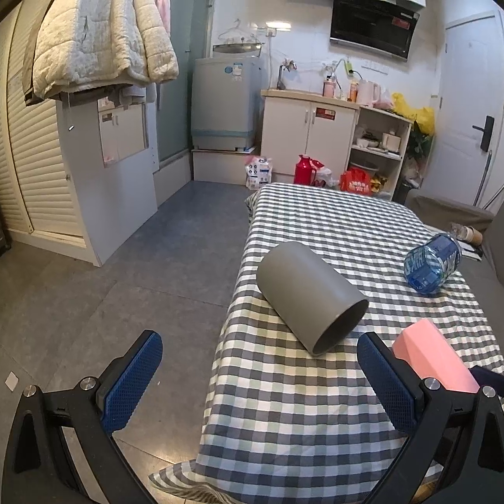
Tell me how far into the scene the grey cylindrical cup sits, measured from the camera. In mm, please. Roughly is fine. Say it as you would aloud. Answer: One hundred ninety-one millimetres.
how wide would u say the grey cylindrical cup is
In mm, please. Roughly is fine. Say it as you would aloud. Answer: Sixty-six millimetres.
